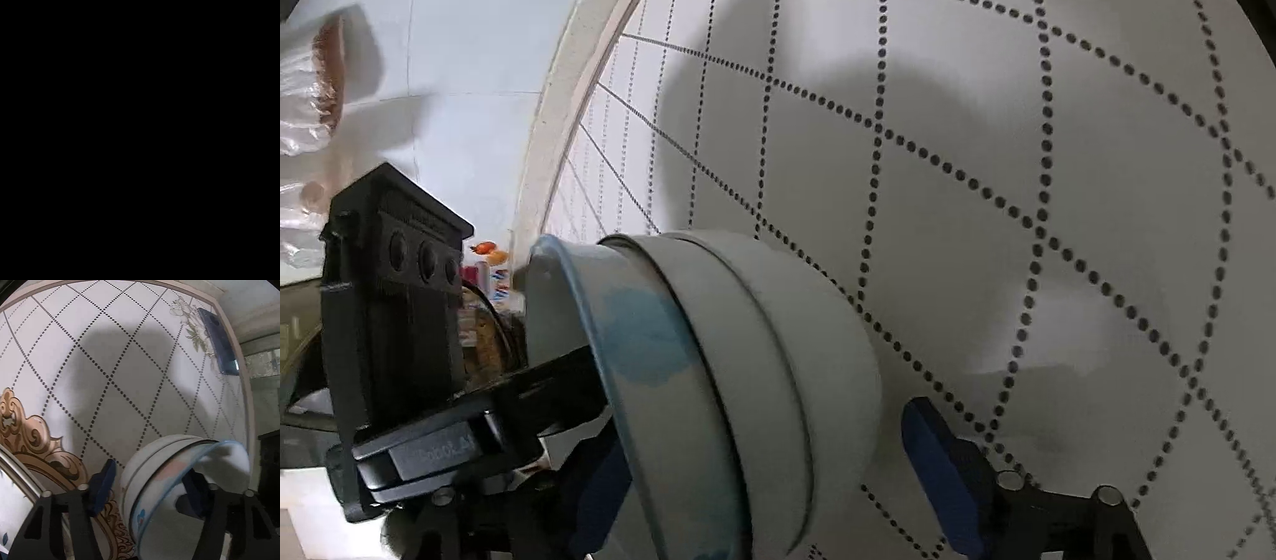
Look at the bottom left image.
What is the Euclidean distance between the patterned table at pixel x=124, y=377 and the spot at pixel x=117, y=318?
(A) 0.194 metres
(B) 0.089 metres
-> B
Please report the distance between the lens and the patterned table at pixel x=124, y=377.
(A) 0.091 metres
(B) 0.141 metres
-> B
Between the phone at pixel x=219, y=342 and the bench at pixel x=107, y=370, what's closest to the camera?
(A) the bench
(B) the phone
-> A
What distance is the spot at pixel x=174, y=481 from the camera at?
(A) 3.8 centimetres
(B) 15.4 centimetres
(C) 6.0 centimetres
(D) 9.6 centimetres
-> C
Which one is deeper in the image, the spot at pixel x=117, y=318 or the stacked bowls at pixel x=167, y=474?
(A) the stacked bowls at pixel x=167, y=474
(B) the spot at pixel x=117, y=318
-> B
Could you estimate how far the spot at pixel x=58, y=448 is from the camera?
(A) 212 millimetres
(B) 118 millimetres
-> B
